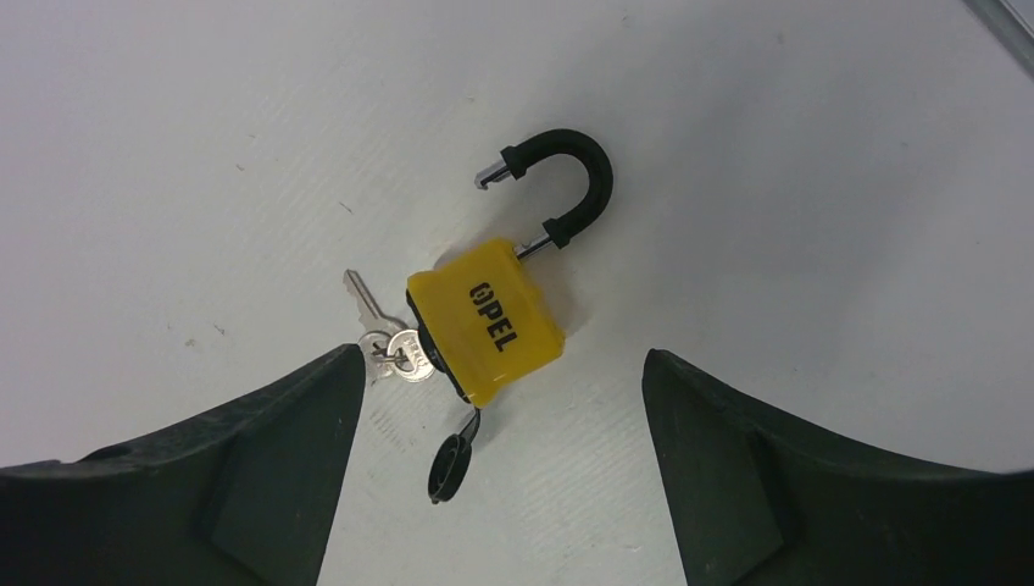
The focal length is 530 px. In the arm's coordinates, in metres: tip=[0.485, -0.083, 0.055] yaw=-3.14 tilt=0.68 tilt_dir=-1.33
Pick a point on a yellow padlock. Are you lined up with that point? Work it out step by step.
Yellow padlock: pixel (485, 326)
Spot straight below the gripper: (516, 334)
Offset right in the picture: about -0.010 m
Offset up in the picture: about 0.002 m
Picture right, in the arm's axes = (cos(yaw), sin(yaw)) = (cos(-3.14), sin(-3.14)) = (-1.000, -0.002)
Picture up, in the arm's axes = (-sin(yaw), cos(yaw)) = (0.002, -1.000)
Move = offset right * picture right + offset up * picture up = -0.010 * (-1.000, -0.002) + 0.002 * (0.002, -1.000) = (0.010, -0.002) m
Goal = tip + move = (0.485, -0.083) + (0.010, -0.002) = (0.495, -0.085) m
Length of the move = sqrt(0.010^2 + (-0.002)^2) = 0.010 m
Lined up (within 0.02 m)? 0.010 < 0.02, so yes
